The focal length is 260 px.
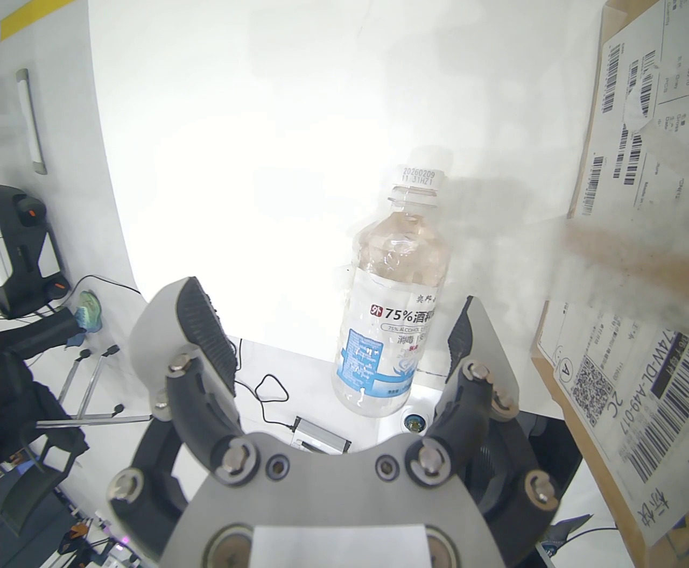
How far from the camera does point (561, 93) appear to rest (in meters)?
0.140

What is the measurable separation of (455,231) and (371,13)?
0.506ft

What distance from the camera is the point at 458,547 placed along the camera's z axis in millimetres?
46

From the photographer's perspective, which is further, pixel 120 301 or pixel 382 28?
pixel 120 301

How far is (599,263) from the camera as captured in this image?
130mm

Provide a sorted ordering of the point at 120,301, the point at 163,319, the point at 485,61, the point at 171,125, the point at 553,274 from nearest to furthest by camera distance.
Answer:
the point at 163,319 < the point at 485,61 < the point at 553,274 < the point at 171,125 < the point at 120,301

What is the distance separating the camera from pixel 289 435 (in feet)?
4.073

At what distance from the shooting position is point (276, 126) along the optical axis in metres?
0.199

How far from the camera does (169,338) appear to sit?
9.1cm

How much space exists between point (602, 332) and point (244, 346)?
1.174 meters

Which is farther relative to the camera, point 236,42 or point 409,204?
point 236,42

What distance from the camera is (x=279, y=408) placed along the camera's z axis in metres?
1.221

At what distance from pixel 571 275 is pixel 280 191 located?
221mm

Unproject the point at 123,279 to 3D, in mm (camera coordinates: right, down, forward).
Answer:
(-1084, -36, 1271)

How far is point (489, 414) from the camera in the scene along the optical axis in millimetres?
75

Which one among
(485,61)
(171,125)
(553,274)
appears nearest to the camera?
(485,61)

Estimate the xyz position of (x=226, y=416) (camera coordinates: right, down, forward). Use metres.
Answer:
(-0.034, 0.041, 0.080)

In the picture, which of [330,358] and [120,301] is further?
[120,301]

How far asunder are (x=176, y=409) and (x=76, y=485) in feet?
18.077

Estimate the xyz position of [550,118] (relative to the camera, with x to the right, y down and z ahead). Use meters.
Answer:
(0.132, -0.103, 0.147)

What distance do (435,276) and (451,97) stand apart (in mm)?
116

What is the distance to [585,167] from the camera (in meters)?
0.149

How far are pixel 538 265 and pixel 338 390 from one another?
6.85 inches
